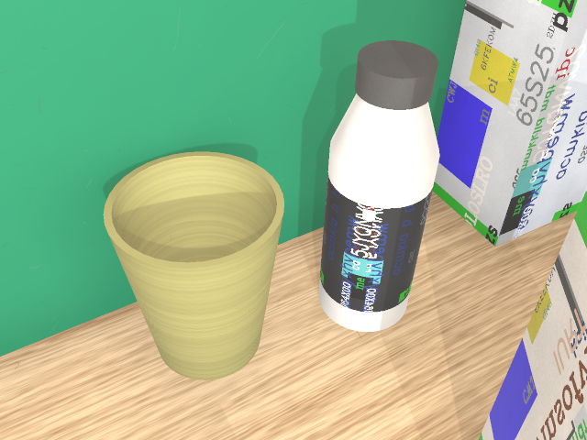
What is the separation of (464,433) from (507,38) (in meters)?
0.182

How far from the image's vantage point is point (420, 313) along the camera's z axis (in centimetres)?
31.6

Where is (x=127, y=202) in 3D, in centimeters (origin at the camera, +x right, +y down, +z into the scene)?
(-6.8, -0.7, 25.7)

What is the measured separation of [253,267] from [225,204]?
2.18 inches

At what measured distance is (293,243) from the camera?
0.352 meters

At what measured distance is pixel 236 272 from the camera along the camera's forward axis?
0.754 feet

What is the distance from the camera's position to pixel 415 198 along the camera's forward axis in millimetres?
254

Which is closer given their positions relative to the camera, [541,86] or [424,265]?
[541,86]

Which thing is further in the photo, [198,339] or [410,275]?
[410,275]

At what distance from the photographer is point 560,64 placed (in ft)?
0.916

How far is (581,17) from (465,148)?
9.8cm

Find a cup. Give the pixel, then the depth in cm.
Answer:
(197, 226), 29.0 cm

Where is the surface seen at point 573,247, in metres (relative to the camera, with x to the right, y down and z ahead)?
(0.076, 0.008, 0.169)

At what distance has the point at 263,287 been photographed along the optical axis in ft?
0.839

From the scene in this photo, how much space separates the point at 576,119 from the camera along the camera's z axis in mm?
314

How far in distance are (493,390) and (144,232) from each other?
0.172 metres

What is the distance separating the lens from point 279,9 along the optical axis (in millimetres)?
259
